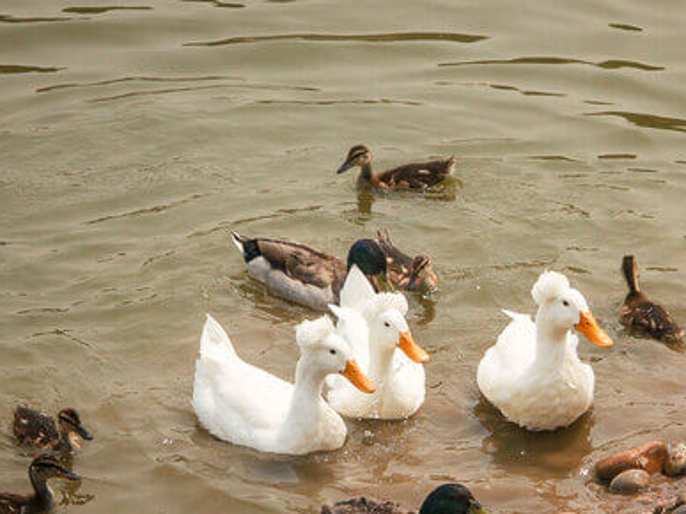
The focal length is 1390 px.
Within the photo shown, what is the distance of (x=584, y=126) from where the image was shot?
13.0 m

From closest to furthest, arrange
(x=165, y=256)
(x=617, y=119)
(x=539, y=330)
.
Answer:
(x=539, y=330)
(x=165, y=256)
(x=617, y=119)

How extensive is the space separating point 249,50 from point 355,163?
8.71 feet

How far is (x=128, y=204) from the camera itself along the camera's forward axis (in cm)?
1162

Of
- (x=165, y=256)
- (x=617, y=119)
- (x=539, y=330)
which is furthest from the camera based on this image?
(x=617, y=119)

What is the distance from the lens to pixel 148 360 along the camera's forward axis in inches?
388

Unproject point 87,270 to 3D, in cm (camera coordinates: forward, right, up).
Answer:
(1072, -194, -11)

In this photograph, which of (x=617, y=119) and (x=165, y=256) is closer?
(x=165, y=256)

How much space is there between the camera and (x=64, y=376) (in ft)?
31.2

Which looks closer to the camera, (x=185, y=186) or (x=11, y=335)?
(x=11, y=335)

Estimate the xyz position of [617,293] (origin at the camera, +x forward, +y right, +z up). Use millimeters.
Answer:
(10535, 2106, -277)

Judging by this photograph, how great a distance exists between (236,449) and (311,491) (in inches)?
25.8

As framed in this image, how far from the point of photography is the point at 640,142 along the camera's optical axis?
12.7 m

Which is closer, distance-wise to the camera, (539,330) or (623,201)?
(539,330)

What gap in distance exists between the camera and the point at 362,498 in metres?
7.48

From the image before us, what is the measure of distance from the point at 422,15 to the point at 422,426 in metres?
6.68

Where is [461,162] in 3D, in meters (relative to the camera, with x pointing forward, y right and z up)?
(12.38, 1.06, 0.84)

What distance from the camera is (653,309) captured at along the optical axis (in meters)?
9.87

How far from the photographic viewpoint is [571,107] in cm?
1331

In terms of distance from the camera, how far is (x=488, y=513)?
7.25 meters

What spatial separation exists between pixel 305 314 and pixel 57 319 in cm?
186

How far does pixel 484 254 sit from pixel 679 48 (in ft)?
15.0

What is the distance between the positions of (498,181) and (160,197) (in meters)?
2.91
